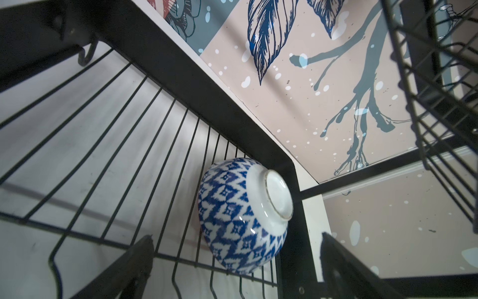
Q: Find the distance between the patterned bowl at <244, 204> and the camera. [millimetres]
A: 149 millimeters
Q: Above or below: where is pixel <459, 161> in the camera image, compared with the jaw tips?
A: Above
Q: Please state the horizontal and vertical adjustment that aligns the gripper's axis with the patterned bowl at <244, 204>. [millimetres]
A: Right by 5 millimeters and down by 21 millimeters
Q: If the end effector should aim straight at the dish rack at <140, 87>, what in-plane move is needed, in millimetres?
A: Left by 104 millimeters and up by 62 millimeters
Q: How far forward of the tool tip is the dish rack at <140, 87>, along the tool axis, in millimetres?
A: 120 millimeters
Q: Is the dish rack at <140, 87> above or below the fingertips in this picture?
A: Above
